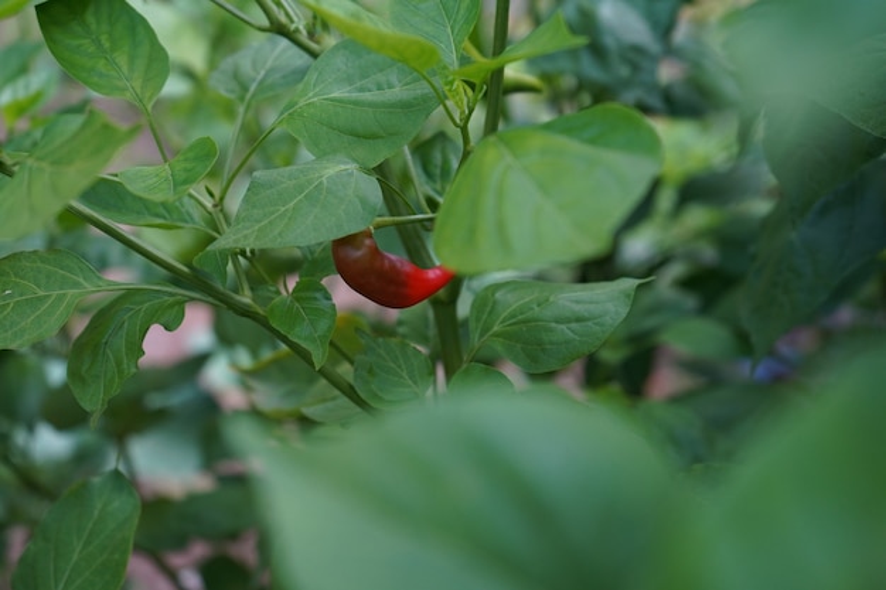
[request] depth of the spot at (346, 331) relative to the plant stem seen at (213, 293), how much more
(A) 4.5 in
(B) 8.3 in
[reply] (A) 4.5 in
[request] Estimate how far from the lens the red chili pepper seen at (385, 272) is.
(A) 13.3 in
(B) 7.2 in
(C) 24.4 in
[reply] (C) 24.4 in
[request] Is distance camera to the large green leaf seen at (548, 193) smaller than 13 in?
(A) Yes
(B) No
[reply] (B) No
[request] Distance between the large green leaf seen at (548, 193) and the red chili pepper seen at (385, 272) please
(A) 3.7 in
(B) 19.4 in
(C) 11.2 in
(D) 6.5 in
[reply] (D) 6.5 in
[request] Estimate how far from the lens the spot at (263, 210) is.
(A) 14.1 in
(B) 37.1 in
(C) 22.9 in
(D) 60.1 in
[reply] (C) 22.9 in
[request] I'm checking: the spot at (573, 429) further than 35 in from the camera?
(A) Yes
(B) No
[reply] (B) No
